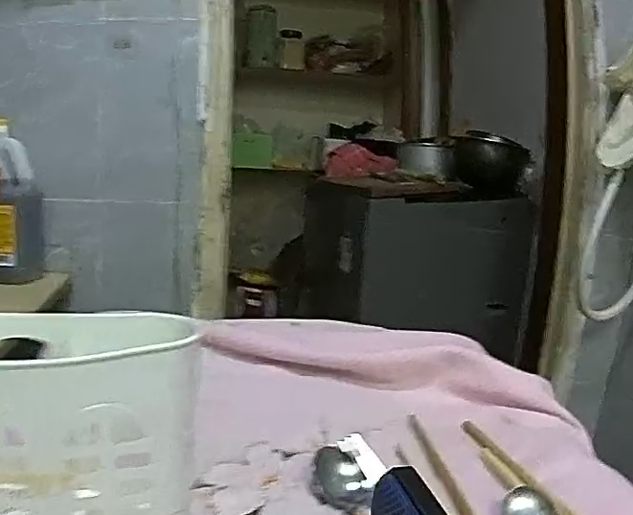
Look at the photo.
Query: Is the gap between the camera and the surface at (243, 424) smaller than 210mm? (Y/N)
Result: N
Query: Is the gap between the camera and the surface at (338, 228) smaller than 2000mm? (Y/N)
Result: Y
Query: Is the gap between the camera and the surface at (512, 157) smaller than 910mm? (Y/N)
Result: N
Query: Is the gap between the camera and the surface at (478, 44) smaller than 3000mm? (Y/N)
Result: Y
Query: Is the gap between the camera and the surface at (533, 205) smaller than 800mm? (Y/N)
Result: N
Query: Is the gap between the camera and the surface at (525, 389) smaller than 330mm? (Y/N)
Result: N
